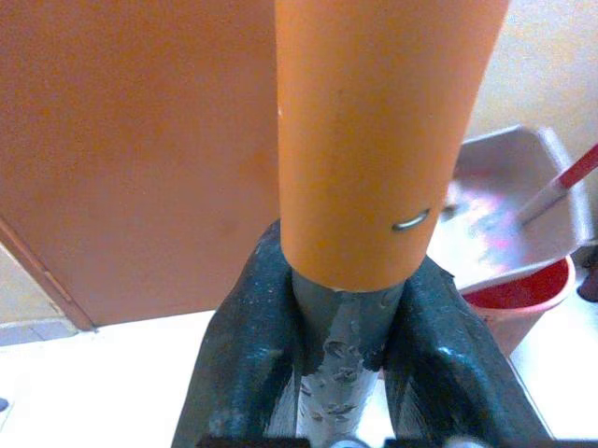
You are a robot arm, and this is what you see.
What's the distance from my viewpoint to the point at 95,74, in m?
The point at 95,74 sits about 0.588 m away.
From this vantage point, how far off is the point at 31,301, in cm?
Approximately 88.8 cm.
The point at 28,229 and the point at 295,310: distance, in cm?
Straight line: 89.8 cm.
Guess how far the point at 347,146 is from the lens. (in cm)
It's about 5.5 cm away.
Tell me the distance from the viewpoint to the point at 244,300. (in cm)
The point at 244,300 sits about 6.5 cm away.
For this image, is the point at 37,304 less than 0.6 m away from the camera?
no
